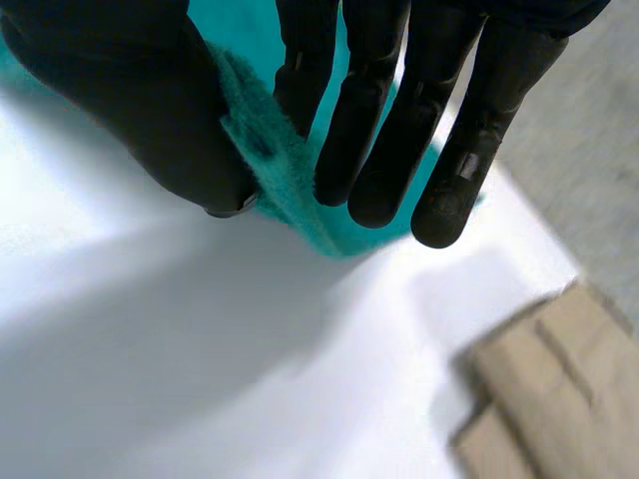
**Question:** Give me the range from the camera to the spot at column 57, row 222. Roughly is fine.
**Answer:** about 16cm

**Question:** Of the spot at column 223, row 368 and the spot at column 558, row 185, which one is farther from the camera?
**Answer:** the spot at column 558, row 185

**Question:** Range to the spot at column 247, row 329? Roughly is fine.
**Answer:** about 18cm

